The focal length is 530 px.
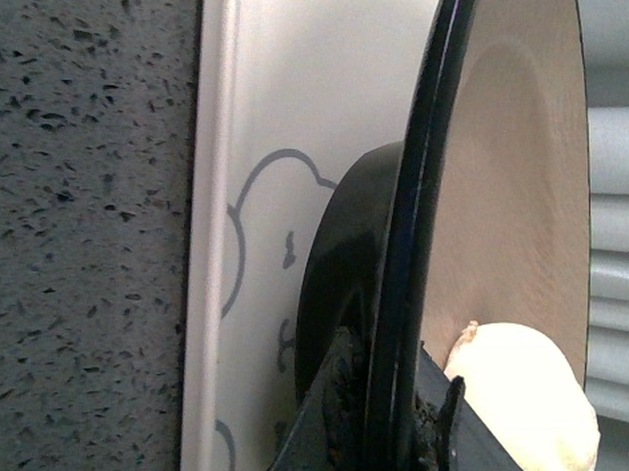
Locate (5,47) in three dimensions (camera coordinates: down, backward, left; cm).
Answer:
(-3.1, -8.7, 5.1)

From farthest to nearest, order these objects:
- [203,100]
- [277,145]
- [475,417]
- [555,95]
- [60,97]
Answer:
[555,95] > [277,145] > [203,100] > [60,97] > [475,417]

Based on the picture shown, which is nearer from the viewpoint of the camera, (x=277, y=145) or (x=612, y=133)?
(x=277, y=145)

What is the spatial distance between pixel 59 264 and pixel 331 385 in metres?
0.056

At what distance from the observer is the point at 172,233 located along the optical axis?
12.0 cm

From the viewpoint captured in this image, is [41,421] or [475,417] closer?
[475,417]

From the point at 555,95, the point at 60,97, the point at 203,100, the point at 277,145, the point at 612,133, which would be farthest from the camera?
the point at 612,133

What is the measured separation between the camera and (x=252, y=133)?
13.1 cm

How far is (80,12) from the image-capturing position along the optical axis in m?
0.097

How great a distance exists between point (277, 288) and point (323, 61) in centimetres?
6.9

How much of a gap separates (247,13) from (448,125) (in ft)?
0.246

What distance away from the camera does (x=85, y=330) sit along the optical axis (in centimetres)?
10.4

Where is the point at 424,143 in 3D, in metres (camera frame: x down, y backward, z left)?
(-0.012, -0.068, -0.014)

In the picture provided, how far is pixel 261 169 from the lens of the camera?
0.441 feet

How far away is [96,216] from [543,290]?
0.619 ft

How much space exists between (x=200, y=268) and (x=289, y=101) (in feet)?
0.177

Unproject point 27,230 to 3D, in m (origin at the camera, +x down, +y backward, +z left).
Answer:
(-0.001, -0.092, 0.050)

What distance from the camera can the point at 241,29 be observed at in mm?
123

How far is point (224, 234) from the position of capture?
124 mm

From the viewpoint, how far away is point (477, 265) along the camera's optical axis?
189mm

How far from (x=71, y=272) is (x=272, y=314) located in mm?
57

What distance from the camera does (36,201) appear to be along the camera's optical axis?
0.305ft
